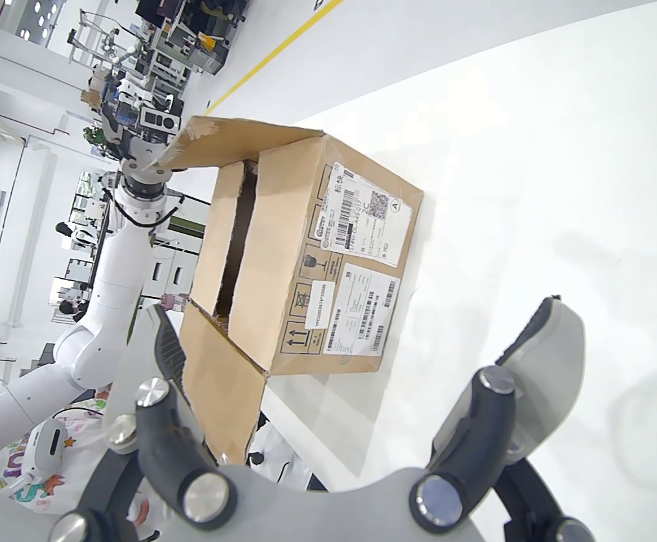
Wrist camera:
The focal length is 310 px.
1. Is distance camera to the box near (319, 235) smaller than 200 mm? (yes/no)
No
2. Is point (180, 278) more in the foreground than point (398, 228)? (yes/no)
No
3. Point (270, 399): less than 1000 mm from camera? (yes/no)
Yes
